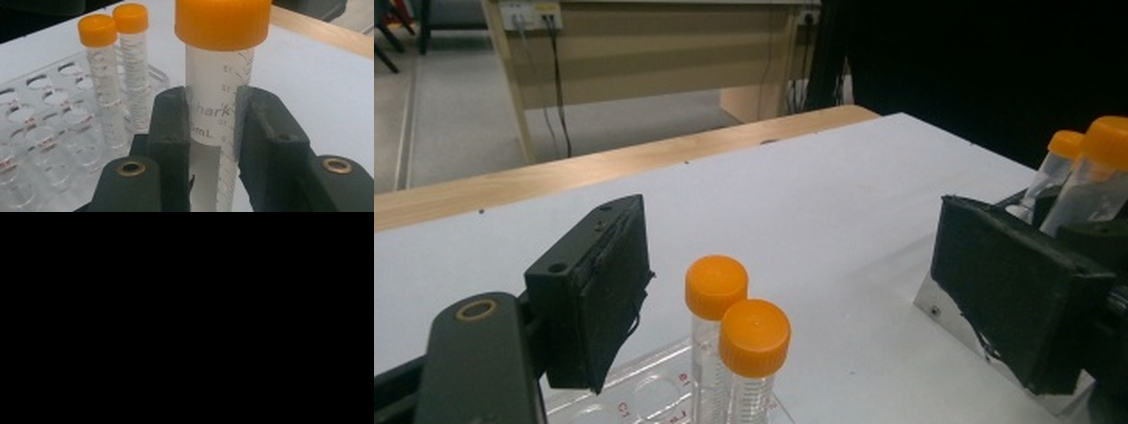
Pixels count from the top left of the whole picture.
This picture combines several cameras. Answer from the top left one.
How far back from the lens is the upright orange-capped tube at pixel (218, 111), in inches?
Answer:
3.0 in
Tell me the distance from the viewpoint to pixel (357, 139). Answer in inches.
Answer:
11.3 in
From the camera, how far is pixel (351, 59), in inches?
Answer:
15.3 in
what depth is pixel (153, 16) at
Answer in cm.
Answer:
48.8 cm
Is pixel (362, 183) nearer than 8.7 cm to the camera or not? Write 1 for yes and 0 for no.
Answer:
1
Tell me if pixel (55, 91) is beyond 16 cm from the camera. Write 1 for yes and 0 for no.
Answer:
1
